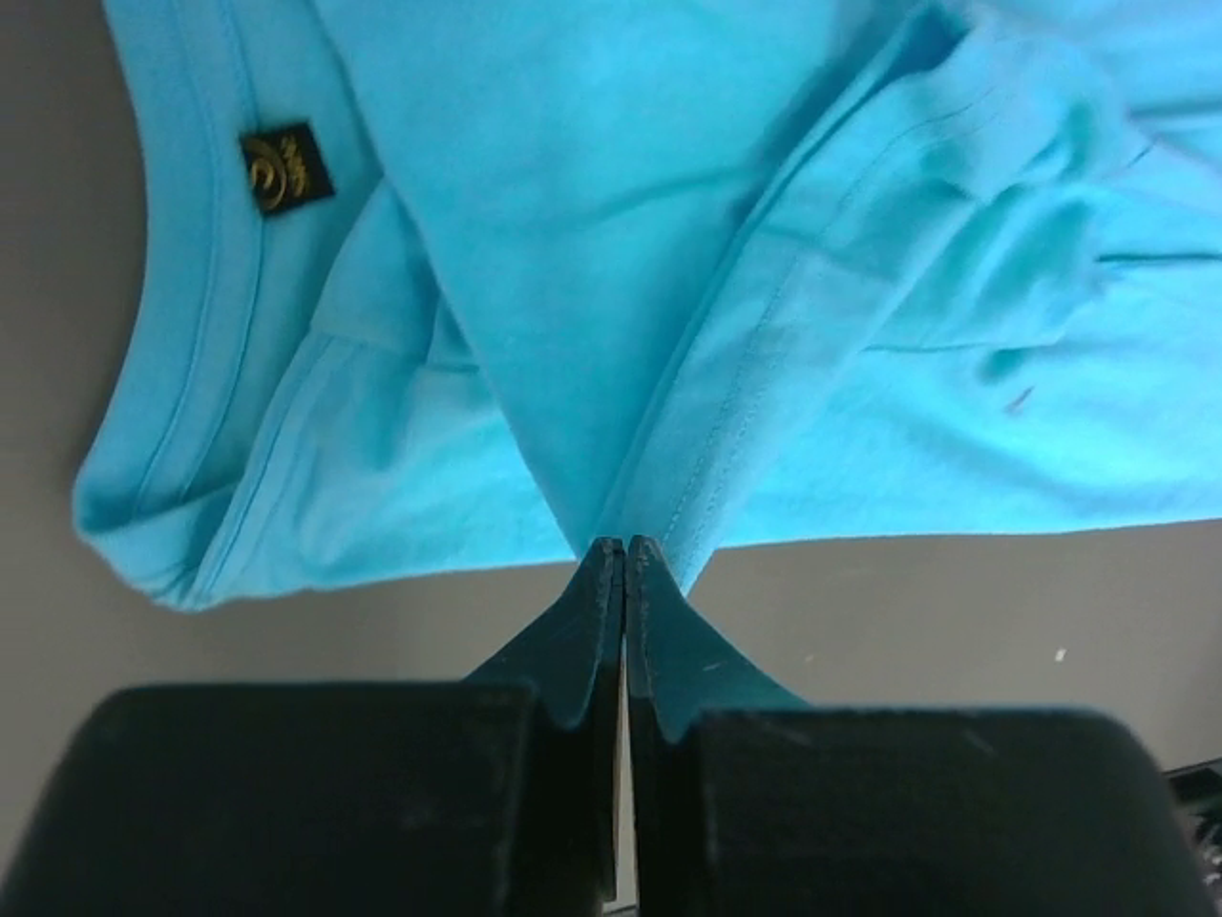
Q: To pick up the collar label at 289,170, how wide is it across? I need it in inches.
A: 0.6 inches
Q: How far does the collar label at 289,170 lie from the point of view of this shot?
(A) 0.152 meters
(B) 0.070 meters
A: A
